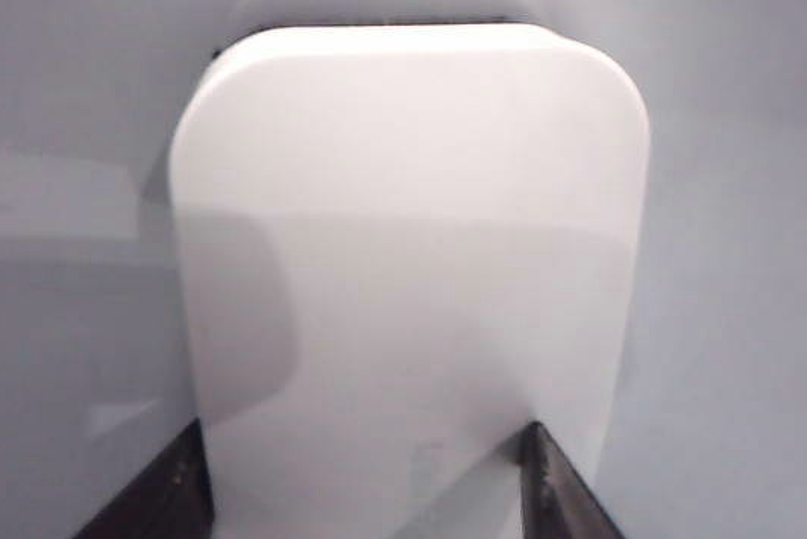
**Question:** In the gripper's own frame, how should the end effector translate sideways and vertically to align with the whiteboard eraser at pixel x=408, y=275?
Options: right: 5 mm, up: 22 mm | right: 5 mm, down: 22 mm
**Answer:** right: 5 mm, up: 22 mm

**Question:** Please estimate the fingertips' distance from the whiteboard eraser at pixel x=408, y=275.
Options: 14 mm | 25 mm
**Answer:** 25 mm

